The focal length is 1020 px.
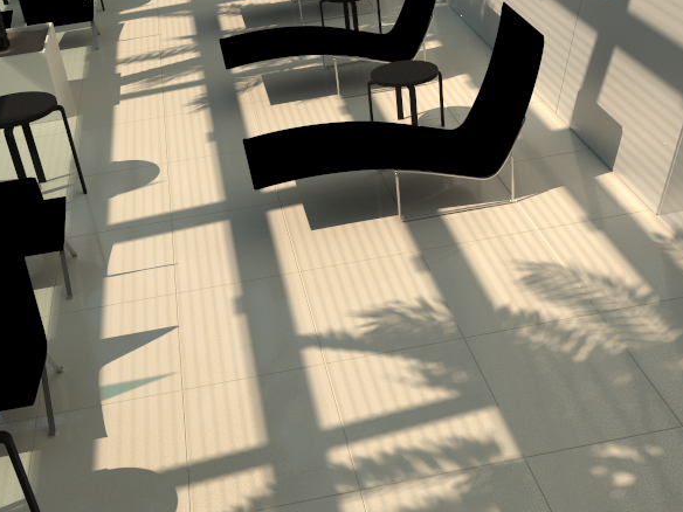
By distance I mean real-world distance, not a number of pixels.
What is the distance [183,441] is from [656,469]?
2.41m

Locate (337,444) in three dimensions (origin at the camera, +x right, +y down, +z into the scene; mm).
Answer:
(-22, 967, 5152)

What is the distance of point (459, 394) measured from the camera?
17.8ft

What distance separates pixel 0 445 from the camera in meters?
5.46

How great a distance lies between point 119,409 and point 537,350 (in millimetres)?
2361

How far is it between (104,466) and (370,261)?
94.7 inches

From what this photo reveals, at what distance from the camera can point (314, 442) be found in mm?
5191

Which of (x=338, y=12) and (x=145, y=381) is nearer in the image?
(x=145, y=381)

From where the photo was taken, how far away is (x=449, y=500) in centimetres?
469

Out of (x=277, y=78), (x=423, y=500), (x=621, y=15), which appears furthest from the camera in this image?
(x=277, y=78)

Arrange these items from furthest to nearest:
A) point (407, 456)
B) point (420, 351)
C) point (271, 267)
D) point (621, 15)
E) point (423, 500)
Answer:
point (621, 15) → point (271, 267) → point (420, 351) → point (407, 456) → point (423, 500)

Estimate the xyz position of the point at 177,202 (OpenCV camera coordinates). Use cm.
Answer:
(-126, -40, 800)

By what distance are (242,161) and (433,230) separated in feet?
7.01

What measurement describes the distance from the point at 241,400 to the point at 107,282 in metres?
1.84

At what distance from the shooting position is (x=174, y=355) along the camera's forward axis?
6.07 meters

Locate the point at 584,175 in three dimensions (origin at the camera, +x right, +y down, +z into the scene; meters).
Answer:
(1.80, -0.58, 7.63)

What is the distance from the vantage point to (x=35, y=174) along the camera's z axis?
8.82 meters

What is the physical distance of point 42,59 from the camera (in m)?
9.69

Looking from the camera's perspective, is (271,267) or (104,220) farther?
(104,220)

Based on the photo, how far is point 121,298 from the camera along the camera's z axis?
676 cm

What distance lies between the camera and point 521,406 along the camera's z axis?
5265 mm

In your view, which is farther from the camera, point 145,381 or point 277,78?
point 277,78

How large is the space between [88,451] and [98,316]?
4.68ft
